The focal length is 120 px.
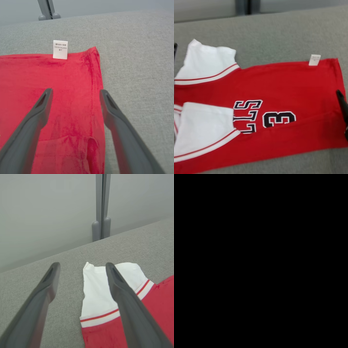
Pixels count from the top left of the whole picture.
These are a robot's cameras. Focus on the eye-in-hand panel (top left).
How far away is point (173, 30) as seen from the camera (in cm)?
26.0

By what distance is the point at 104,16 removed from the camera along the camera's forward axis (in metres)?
0.31

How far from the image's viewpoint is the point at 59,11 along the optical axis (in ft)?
1.79

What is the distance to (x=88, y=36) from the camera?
0.25 meters

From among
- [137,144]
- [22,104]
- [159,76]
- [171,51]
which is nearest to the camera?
[137,144]

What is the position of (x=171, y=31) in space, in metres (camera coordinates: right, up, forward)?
(0.180, 0.119, 0.258)

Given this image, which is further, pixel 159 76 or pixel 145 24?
pixel 145 24

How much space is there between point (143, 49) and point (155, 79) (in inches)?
2.65

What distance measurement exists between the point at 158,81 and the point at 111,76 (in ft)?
0.24

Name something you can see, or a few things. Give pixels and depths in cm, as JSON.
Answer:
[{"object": "garment", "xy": [8, 92], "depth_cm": 17.7}]

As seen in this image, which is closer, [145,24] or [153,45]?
[153,45]

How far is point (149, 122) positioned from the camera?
0.16 m

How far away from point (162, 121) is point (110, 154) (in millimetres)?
81

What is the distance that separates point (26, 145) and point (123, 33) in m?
0.27

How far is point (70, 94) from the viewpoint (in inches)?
6.90

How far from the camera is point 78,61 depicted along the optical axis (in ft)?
0.67

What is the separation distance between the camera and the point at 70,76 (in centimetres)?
19.1

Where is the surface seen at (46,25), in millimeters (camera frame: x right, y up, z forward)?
(-105, 159, 296)
